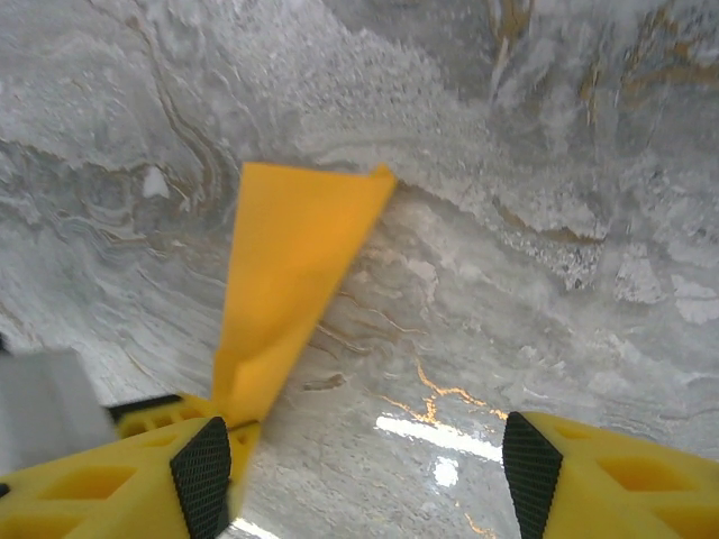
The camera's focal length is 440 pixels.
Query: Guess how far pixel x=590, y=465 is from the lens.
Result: 6.7 cm
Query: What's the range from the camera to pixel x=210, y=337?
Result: 24.0 cm
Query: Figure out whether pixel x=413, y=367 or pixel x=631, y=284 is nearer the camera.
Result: pixel x=631, y=284
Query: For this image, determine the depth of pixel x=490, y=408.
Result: 17.3 cm
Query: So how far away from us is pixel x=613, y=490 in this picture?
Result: 6.0 cm
